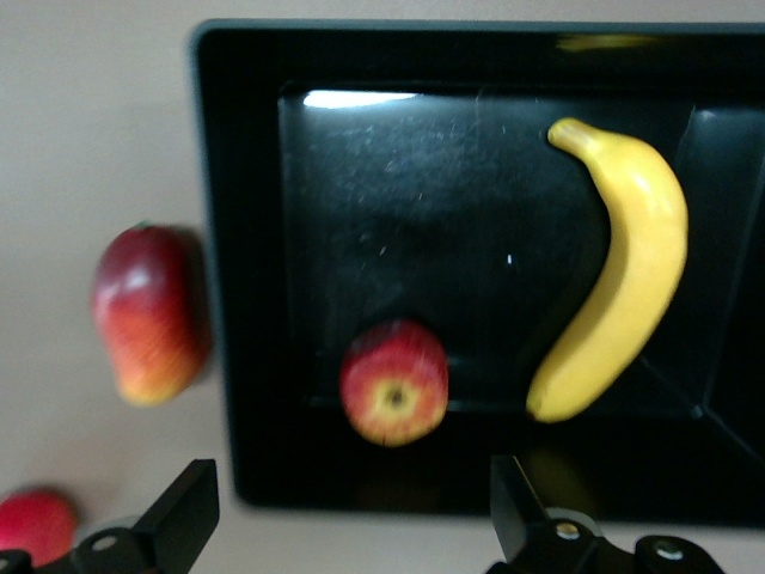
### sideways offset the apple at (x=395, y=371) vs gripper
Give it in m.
0.015 m to the right

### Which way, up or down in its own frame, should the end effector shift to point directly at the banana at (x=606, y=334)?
up

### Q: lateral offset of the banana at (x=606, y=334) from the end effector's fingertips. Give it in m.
0.142 m to the right

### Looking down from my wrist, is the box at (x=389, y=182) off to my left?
no

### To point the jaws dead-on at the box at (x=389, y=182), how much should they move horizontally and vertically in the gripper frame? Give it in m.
0.012 m to the right, 0.120 m up

